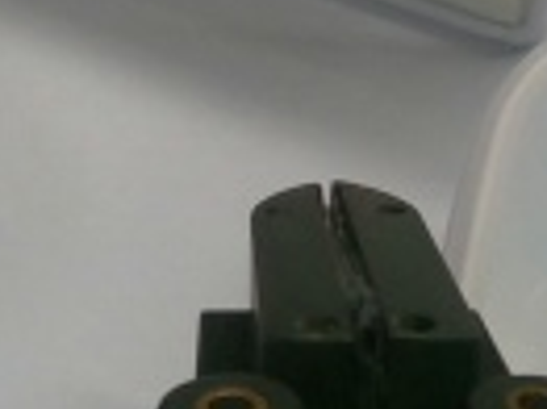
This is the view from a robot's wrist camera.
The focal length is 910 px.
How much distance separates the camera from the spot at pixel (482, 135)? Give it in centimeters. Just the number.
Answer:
18.7
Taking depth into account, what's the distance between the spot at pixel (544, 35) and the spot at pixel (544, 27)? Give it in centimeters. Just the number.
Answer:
0.2
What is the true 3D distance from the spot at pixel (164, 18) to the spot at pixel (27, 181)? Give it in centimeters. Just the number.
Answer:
5.2
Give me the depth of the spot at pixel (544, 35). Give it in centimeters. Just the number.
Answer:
20.0
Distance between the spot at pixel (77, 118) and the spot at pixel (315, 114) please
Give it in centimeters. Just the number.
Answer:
5.2
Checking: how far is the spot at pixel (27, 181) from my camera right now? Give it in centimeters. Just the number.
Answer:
19.3
